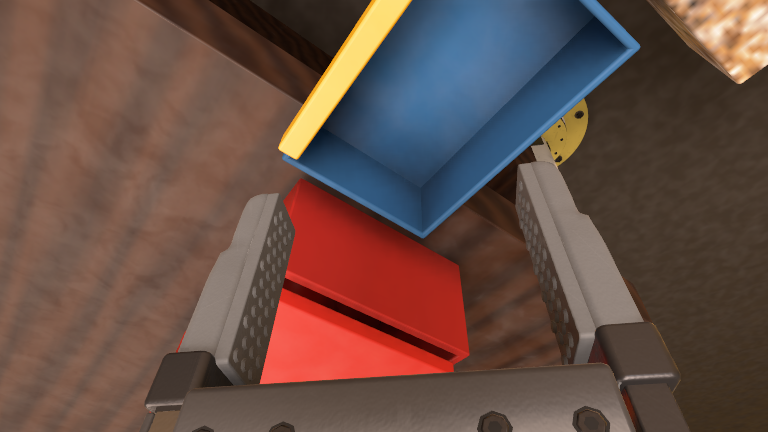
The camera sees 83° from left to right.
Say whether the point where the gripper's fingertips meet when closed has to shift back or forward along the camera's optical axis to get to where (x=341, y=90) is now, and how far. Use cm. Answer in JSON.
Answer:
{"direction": "forward", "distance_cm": 10.3}

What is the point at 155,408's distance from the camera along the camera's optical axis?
0.082m

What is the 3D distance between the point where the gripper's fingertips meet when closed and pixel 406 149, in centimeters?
21.2

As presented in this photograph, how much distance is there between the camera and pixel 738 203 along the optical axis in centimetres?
150.1

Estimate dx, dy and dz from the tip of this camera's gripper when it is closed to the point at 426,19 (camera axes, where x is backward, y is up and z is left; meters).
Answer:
(-0.142, 0.119, -0.022)

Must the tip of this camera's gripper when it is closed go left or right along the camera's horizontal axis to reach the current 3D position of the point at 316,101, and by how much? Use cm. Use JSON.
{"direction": "left", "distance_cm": 4.2}

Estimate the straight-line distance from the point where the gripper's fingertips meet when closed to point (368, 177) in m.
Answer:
0.195

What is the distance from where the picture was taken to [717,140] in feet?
4.394

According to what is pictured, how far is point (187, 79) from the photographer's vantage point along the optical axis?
1.018 ft

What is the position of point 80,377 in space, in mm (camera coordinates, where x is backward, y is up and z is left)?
(-621, -232, 437)

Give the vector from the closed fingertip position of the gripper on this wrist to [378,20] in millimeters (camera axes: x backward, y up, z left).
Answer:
(-78, 89, 7)

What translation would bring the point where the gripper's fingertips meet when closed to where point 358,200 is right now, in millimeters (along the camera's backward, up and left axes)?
(-171, 6, 22)

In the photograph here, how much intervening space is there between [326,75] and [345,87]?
1.2cm

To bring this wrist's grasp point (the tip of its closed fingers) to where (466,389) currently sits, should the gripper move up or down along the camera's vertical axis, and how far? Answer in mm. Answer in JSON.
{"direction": "down", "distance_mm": 31}

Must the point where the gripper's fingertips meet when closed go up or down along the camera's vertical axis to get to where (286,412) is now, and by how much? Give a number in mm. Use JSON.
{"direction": "down", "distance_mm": 36}

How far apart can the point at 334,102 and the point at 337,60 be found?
0.077 ft

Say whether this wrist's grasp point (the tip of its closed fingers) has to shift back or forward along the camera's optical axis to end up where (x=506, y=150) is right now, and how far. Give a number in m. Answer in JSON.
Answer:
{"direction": "forward", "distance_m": 0.148}

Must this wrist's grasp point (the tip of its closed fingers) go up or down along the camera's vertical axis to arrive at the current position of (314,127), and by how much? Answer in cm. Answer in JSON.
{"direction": "up", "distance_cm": 4.6}

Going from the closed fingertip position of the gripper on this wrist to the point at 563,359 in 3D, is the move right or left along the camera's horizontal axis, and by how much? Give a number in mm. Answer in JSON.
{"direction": "right", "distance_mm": 33}

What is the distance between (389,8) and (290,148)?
0.099 meters
